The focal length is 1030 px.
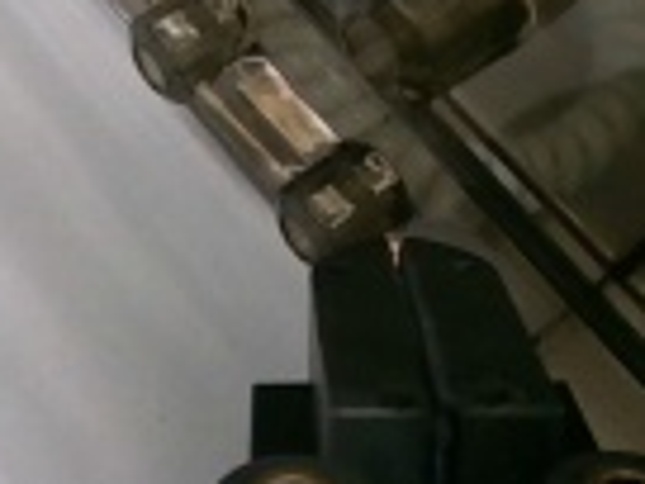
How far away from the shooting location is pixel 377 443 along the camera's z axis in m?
0.073

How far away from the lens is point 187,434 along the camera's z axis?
11.5cm

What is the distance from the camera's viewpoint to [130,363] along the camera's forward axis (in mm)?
117

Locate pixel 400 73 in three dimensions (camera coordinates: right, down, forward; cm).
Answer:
(0.6, -1.2, 7.5)

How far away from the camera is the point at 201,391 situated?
117 millimetres

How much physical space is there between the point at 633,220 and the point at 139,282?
6.0cm

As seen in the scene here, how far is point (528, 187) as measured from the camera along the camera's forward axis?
3.56 inches

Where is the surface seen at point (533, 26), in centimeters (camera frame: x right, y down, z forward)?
(1.6, -1.6, 7.8)

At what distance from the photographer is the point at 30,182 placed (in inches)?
4.84

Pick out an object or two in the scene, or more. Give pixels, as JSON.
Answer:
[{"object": "lowest clear handle", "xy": [272, 121]}]

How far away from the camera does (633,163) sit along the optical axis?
0.079 meters

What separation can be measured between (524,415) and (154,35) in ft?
0.198

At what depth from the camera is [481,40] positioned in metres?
0.076
